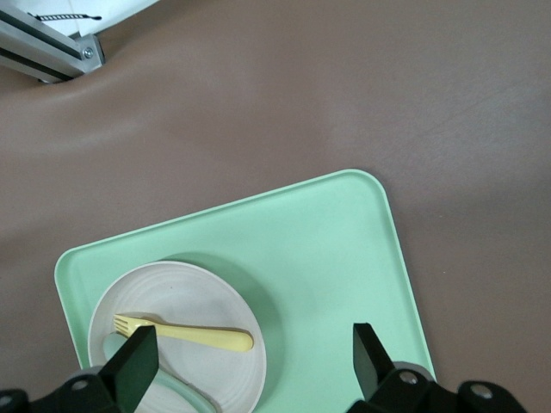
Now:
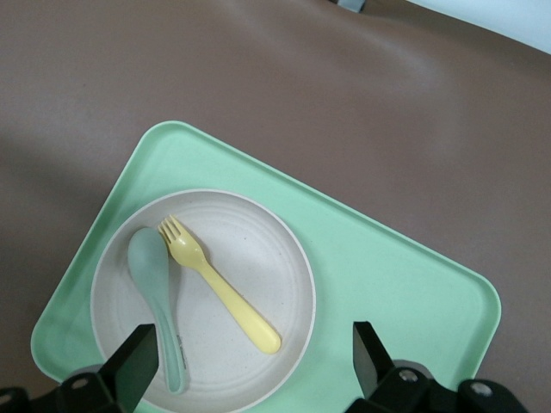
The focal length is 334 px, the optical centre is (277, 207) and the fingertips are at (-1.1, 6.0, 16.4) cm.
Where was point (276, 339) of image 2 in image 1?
[244, 336]
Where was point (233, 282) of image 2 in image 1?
[189, 322]
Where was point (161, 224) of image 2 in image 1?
[114, 325]
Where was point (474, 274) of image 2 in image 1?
[341, 172]
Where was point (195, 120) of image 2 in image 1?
[75, 241]
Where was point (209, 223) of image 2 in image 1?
[142, 297]
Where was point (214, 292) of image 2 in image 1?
[182, 339]
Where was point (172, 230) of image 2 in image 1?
[121, 323]
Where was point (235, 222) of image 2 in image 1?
[155, 282]
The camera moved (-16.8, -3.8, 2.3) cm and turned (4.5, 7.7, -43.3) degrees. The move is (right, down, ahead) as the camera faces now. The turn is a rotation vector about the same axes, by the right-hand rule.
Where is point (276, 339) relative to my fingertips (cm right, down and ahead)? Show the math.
In image 1: (244, 336)
Lens distortion: small
Corrected for the turn = (244, 336) rotated by (-4.5, -7.7, 43.3) degrees = (104, 291)
Parallax in x = 104 - 276 = -172 px
Pixels from centre = 104 - 277 = -173 px
Depth = (focal length · move right - pixels from centre · move ahead) / parallax = (334 · (-16.8) - (-173) · 2.3) / (-172) = (-5611.2 - (-397.9)) / (-172) = -5213.3 / (-172) = 30.3 cm
Right of the camera = (x - centre x) · depth / focal length = (276 - 277) · 30.3 / 334 = -0.1 cm
Down from the camera = (y - centre y) · depth / focal length = (339 - 207) · 30.3 / 334 = 12.0 cm
From the fingertips = (right, down, depth) - fingertips = (-0.1, 12.0, 30.3) - (-1.1, 6.0, 16.4) = (1.0, 6.0, 13.9) cm
Between the fingers? no
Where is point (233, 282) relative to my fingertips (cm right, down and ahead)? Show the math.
In image 1: (189, 322)
Lens distortion: small
Corrected for the turn = (189, 322) rotated by (-4.5, -7.7, 43.3) degrees = (70, 240)
Parallax in x = 70 - 233 = -163 px
Pixels from centre = 70 - 277 = -207 px
Depth = (focal length · move right - pixels from centre · move ahead) / parallax = (334 · (-16.8) - (-207) · 2.3) / (-163) = (-5611.2 - (-476.1)) / (-163) = -5135.1 / (-163) = 31.5 cm
Right of the camera = (x - centre x) · depth / focal length = (233 - 277) · 31.5 / 334 = -4.1 cm
Down from the camera = (y - centre y) · depth / focal length = (282 - 207) · 31.5 / 334 = 7.1 cm
From the fingertips = (right, down, depth) - fingertips = (-4.1, 7.1, 31.5) - (-1.1, 6.0, 16.4) = (-3.0, 1.1, 15.1) cm
Between the fingers? no
